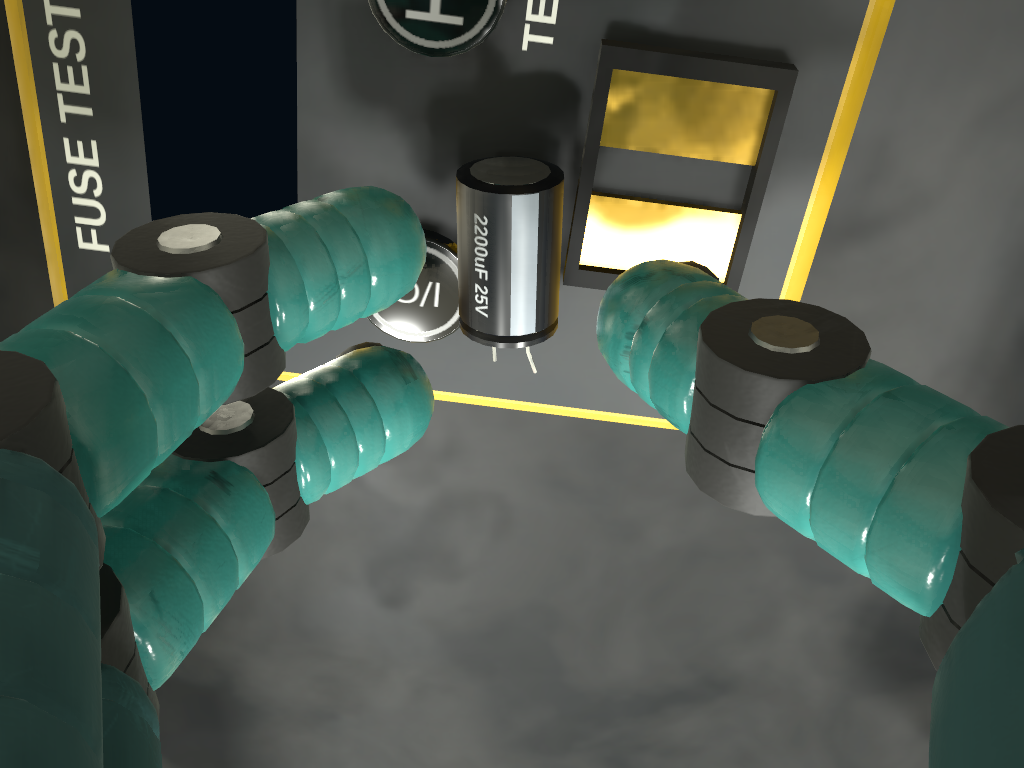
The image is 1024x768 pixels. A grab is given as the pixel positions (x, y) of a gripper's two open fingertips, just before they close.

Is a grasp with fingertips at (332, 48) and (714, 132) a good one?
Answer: No

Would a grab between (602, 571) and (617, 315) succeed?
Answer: No

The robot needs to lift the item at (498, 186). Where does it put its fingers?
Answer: [[387, 236], [636, 244]]

